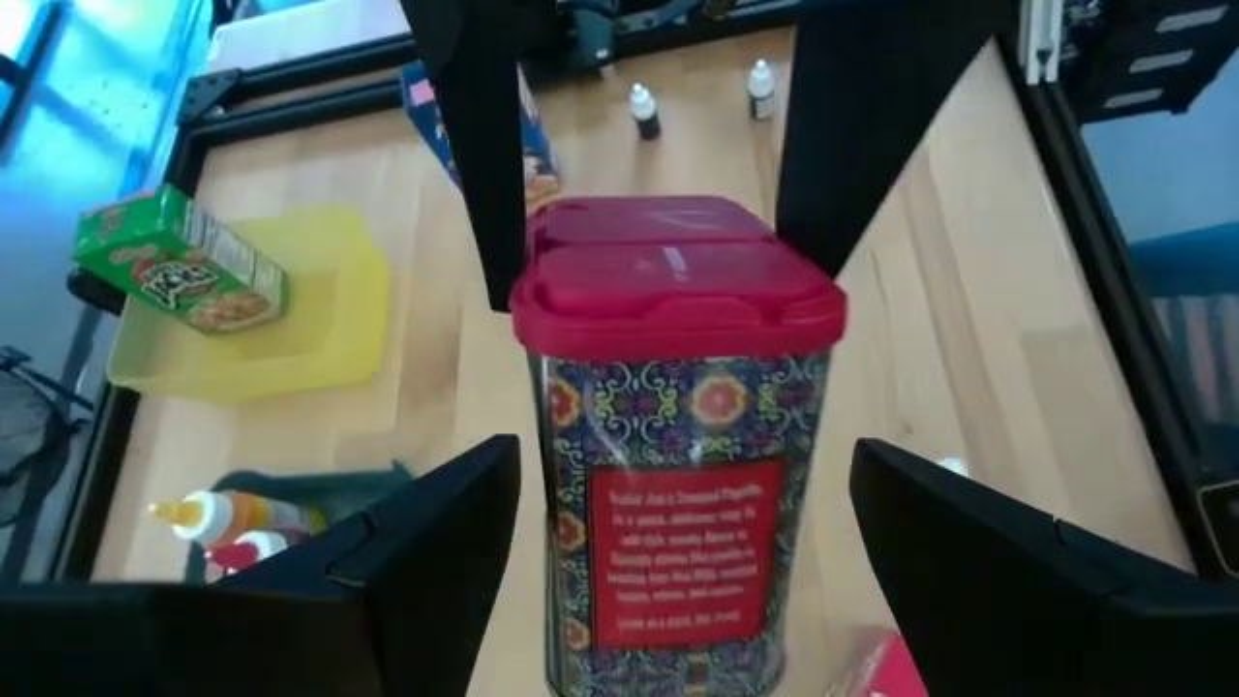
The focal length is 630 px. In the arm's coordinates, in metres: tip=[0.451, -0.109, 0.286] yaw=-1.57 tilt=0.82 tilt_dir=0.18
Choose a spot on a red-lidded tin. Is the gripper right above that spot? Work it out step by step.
Red-lidded tin: pixel (676, 415)
Going straight down, the gripper lands at: (683, 463)
Error right in the picture ~ 0.002 m
Error up in the picture ~ -0.001 m
Picture right, in the arm's axes = (cos(yaw), sin(yaw)) = (cos(-1.57), sin(-1.57)) = (0.001, -1.000)
Picture up, in the arm's axes = (-sin(yaw), cos(yaw)) = (1.000, 0.001)
Move = error right * picture right + error up * picture up = 0.002 * (0.001, -1.000) + (-0.001) * (1.000, 0.001) = (-0.001, -0.002) m
Goal = tip + move = (0.451, -0.109) + (-0.001, -0.002) = (0.450, -0.111) m
Distance to move = sqrt((-0.001)**2 + (-0.002)**2) = 0.002 m
Lined up (within 0.02 m)? 0.002 < 0.02, so yes
